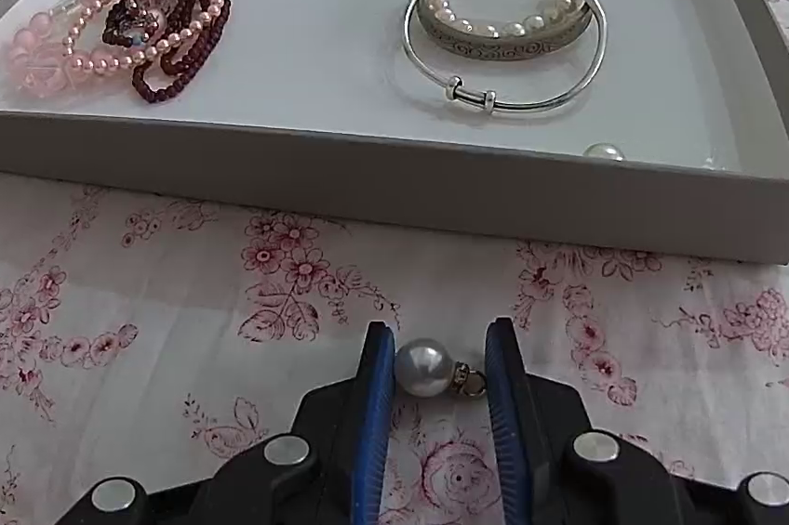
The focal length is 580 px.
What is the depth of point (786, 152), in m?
0.143
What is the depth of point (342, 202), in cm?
14.5
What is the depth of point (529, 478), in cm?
7.5
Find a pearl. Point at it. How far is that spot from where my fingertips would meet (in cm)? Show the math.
Where the fingertips would meet: at (445, 355), depth ≈ 12.9 cm
Pearl: at (423, 363), depth ≈ 11.8 cm
Ahead = object depth - fingertip depth = 11.8 - 12.9 = -1.1 cm
Right of the fingertips ≈ -0.5 cm
Down from the fingertips ≈ -0.2 cm
Total distance = sqrt(ahead^2 + right^2 + down^2) = sqrt((-1.1)^2 + (-0.5)^2 + (-0.2)^2) = 1.2 cm
